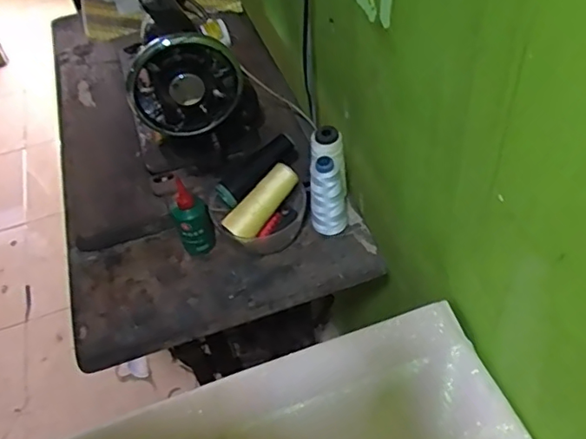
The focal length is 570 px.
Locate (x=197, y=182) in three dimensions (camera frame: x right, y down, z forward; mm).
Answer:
(-133, -51, 792)

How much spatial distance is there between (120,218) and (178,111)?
0.171m

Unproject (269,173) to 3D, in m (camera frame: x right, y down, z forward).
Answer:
(-0.029, -0.058, 0.712)

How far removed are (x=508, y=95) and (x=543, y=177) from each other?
0.066m

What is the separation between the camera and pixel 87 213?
797 mm

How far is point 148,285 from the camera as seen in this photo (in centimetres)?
71.9

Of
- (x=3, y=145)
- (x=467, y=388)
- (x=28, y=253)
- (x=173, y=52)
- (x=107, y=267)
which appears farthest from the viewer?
(x=3, y=145)

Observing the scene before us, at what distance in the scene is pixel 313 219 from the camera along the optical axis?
0.741 metres

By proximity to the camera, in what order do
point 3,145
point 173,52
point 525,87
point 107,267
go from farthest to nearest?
point 3,145
point 107,267
point 173,52
point 525,87

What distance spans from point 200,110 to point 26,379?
1.048 metres

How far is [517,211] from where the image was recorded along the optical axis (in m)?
0.459

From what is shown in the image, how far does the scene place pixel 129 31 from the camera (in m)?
1.054

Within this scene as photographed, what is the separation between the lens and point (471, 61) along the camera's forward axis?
1.492 feet

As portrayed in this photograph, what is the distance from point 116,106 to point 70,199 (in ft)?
0.582

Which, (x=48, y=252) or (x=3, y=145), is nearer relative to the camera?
(x=48, y=252)

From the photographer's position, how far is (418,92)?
0.589 meters

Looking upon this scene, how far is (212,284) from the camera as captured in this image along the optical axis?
699mm

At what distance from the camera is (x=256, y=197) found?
707mm

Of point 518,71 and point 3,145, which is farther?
point 3,145

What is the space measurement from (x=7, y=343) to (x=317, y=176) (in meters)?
1.200

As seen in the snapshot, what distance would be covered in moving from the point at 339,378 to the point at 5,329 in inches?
48.99

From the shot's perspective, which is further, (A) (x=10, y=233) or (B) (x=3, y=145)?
(B) (x=3, y=145)

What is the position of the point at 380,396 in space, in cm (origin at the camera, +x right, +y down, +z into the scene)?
(9.0, 18.2, 58.1)
